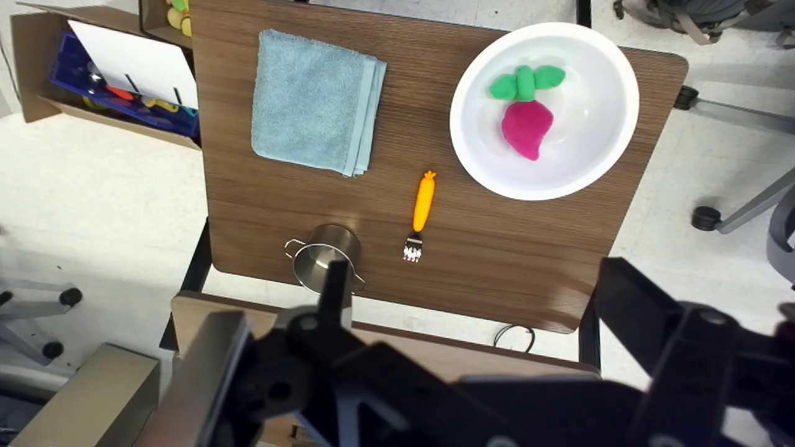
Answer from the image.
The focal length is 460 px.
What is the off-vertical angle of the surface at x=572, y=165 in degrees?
34

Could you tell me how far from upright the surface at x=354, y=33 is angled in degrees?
90

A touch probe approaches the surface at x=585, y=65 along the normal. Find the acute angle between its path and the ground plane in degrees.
42

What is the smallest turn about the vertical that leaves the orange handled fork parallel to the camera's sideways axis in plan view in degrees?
79

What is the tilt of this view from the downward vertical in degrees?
31

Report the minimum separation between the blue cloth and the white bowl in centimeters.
9.2

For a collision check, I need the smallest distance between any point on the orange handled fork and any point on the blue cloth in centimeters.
7.9

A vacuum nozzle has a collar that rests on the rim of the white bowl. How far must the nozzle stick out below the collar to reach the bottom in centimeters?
5.6

